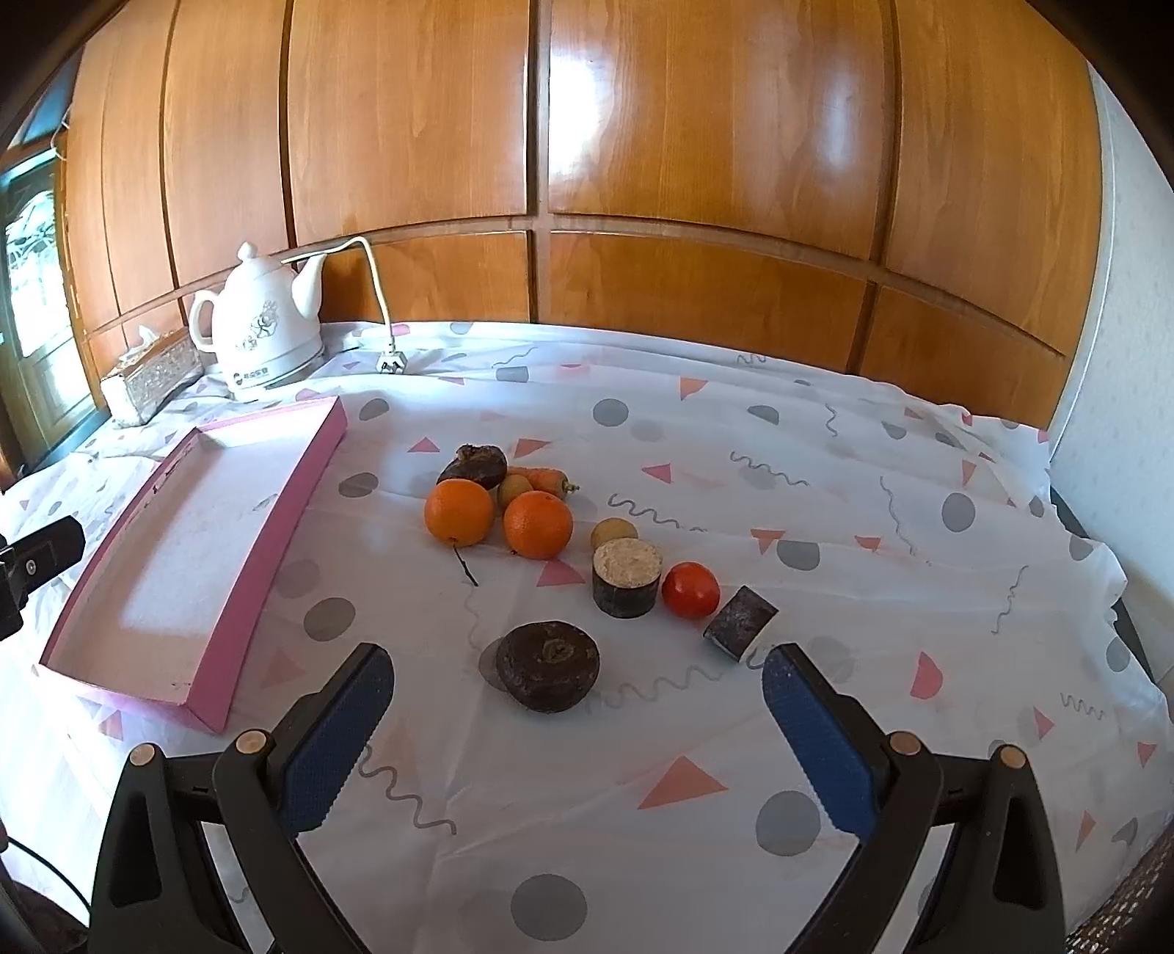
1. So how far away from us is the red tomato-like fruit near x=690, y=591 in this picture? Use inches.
The camera is 9 in from the red tomato-like fruit near x=690, y=591.
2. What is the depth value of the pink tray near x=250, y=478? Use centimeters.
That's 30 cm.
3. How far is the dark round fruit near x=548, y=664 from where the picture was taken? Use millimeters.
180 mm from the camera.
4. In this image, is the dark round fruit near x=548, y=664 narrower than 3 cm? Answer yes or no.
no
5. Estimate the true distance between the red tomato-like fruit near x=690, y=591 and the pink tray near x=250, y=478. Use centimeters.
35 cm
